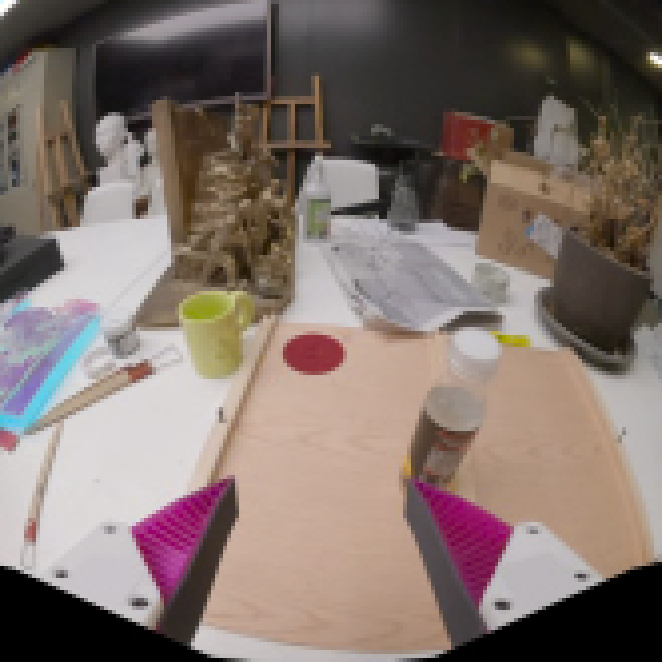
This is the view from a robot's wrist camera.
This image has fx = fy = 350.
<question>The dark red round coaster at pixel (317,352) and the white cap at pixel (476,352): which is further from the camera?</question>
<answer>the dark red round coaster</answer>
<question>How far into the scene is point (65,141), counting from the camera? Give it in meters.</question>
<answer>~1.760 meters</answer>
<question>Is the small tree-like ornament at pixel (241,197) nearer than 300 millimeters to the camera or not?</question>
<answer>no</answer>
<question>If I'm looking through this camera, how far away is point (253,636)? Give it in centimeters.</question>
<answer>~21.3 centimeters</answer>
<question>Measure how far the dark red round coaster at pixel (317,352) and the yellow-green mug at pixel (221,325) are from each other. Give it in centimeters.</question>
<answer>~16.2 centimeters</answer>
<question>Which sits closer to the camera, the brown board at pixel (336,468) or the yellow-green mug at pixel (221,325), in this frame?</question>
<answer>the brown board</answer>
